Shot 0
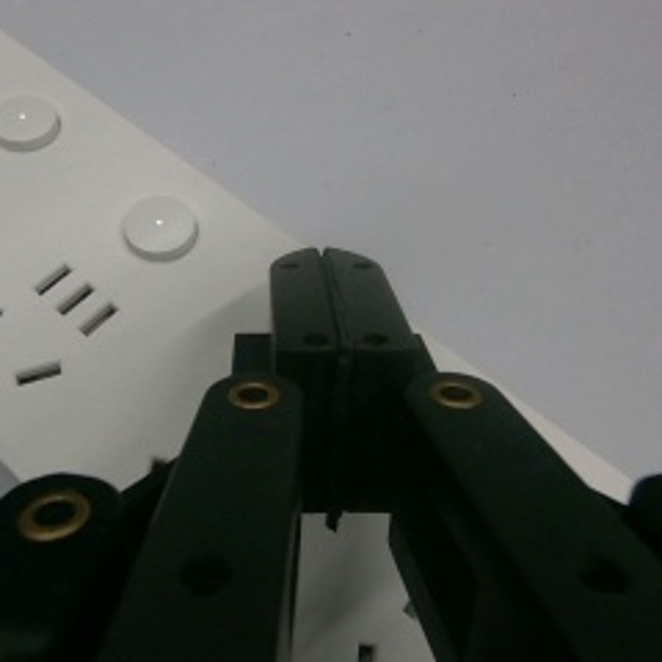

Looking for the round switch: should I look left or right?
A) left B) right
A) left
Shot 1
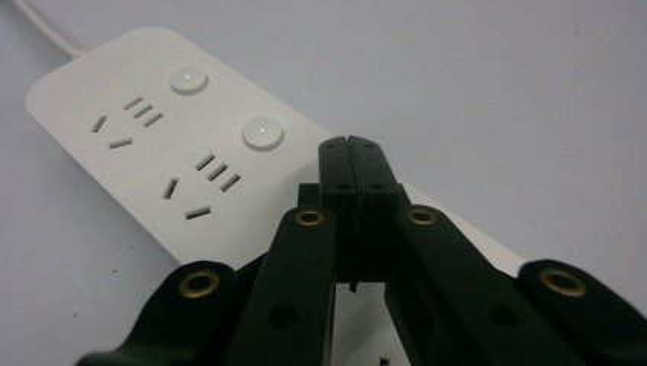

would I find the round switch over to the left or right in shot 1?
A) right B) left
B) left
